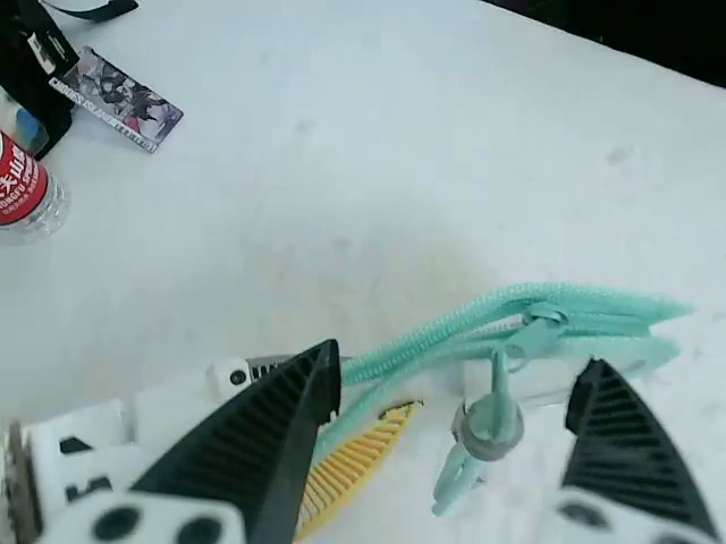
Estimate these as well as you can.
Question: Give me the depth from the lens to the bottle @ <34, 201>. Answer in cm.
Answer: 39.7cm, roughly.

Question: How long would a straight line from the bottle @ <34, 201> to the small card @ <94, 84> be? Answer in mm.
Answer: ~118mm

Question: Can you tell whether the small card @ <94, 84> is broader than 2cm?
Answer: Yes

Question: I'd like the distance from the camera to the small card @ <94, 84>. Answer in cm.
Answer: Around 44.2cm.

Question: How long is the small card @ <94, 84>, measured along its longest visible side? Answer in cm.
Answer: 9.6cm.

